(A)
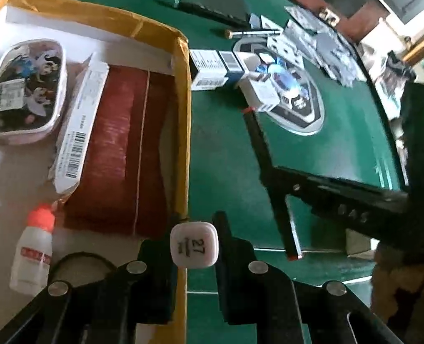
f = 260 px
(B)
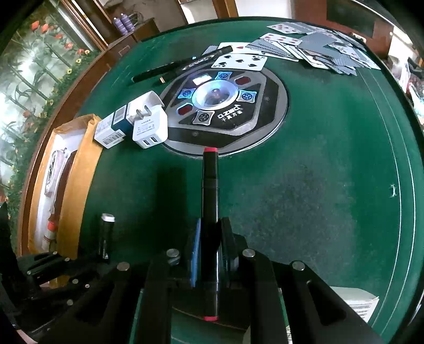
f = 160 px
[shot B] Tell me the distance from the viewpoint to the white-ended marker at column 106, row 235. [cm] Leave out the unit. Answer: 13.9
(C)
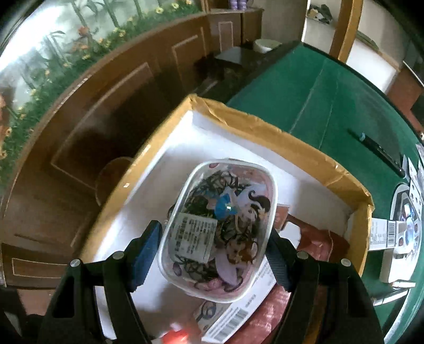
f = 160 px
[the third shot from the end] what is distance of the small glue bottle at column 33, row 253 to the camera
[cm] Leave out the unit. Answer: 13.5
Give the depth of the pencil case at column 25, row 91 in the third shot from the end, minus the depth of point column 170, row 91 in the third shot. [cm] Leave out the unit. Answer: -75.1
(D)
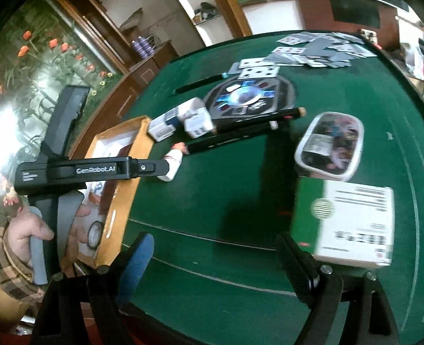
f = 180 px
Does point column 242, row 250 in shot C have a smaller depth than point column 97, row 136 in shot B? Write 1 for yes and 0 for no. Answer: 1
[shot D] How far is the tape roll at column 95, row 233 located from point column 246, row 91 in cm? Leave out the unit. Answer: 41.4
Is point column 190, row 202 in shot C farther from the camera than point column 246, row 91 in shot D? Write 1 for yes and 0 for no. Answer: 0
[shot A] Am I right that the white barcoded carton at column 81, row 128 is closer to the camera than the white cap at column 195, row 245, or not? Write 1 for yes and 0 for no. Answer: 0
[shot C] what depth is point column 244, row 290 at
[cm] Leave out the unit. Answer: 7.9
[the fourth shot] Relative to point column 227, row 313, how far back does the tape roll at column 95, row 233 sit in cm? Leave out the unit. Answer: 13.3
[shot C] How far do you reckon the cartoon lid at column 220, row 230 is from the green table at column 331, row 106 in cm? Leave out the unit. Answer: 27.9
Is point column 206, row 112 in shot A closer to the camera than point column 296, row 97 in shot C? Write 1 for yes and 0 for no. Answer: 0
